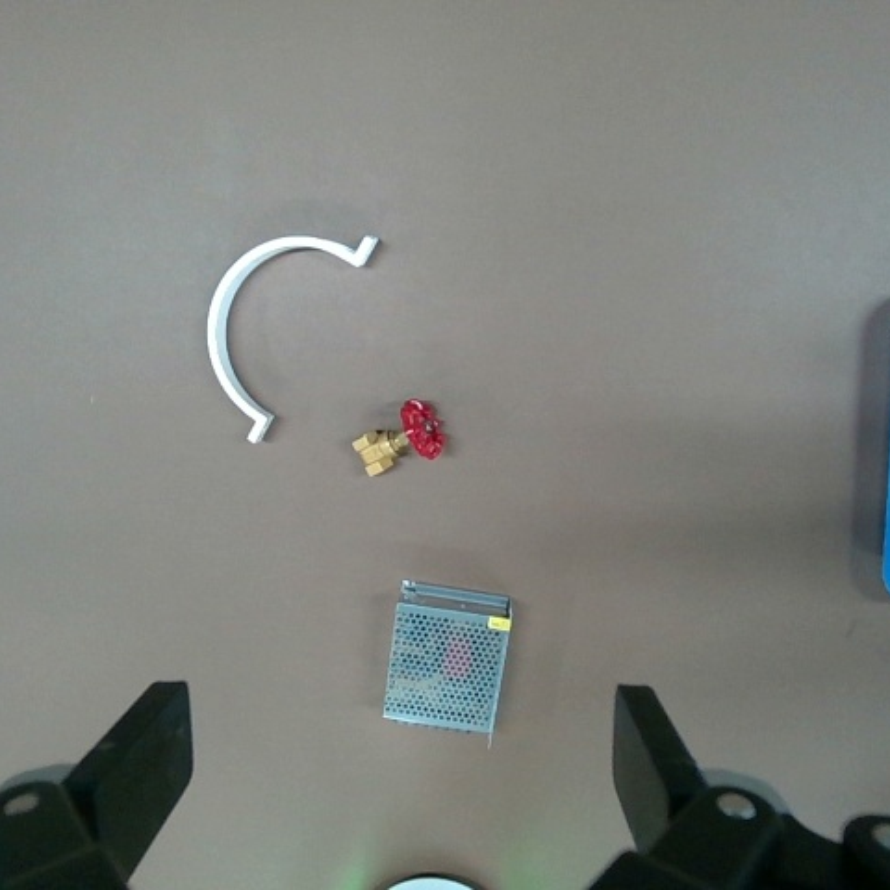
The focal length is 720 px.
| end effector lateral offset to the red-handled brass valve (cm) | left 5 |
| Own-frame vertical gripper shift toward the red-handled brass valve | up |
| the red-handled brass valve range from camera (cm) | 61 |
